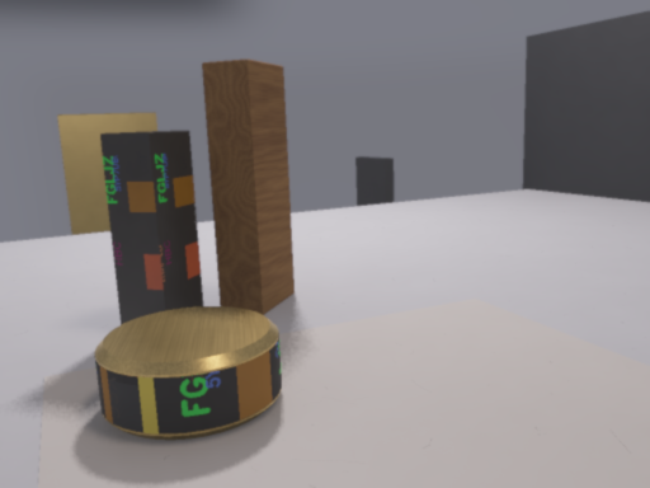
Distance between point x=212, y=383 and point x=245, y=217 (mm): 175
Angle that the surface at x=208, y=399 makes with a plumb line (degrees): 0
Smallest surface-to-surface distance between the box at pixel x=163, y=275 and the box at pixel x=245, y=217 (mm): 12
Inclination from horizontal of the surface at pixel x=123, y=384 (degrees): 90
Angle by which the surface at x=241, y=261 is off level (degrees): 90
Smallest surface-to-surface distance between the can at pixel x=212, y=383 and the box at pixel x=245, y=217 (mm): 87
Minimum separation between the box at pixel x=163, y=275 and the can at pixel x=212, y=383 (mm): 55
